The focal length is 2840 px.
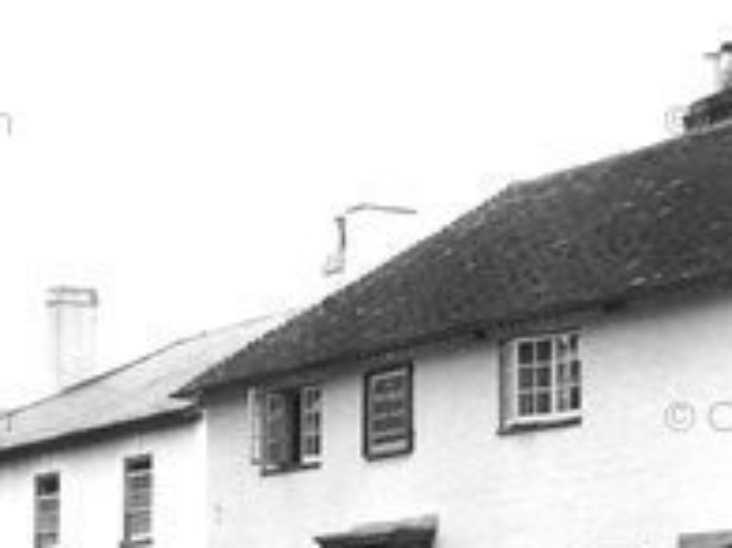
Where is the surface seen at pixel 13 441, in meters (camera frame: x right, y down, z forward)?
(-6.10, 2.89, 49.03)

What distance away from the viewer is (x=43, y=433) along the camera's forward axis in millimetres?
47966

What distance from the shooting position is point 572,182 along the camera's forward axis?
122ft

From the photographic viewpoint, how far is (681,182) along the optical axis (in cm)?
3365

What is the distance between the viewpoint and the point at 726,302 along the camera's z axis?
2996cm

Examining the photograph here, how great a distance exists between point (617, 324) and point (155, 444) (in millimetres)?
13682

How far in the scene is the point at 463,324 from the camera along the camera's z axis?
33313 millimetres

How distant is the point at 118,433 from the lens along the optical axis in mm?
44764

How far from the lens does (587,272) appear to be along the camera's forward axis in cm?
3242

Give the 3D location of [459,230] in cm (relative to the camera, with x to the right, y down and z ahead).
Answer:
(127, -58, 3831)

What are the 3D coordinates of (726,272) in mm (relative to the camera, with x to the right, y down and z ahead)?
(3723, -19, 29306)

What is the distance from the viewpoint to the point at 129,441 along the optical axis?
4460 cm

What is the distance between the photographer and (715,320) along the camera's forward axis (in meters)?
30.1
